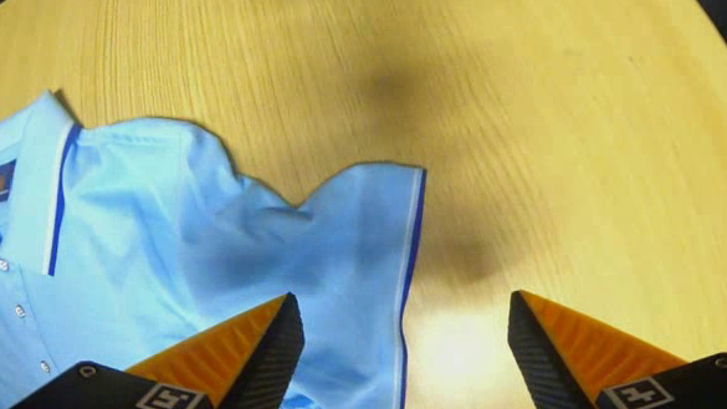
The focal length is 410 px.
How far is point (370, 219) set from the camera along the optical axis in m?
0.186

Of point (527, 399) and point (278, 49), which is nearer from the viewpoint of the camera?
point (527, 399)

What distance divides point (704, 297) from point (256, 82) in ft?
0.984

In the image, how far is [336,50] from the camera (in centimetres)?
19.8

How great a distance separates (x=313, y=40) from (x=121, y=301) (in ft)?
0.647

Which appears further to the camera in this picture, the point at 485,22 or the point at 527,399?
the point at 485,22

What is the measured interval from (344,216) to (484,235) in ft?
0.218

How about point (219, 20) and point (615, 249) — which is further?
point (219, 20)

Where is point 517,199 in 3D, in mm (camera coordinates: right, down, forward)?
(75, -1, 185)

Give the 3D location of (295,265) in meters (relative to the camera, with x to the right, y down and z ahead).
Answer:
(-0.032, 0.033, 0.186)

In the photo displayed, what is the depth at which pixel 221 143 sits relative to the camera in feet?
0.642

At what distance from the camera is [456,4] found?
0.200 m

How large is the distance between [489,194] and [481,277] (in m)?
0.046

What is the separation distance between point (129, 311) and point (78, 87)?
162mm

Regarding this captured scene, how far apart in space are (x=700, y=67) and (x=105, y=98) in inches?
15.66

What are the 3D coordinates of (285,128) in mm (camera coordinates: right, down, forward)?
(-40, -42, 194)

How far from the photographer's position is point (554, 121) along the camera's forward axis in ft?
0.618

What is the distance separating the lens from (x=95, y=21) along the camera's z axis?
0.210 meters

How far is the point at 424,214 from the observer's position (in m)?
0.187

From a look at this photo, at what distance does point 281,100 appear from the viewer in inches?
7.72

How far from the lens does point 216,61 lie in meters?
0.201
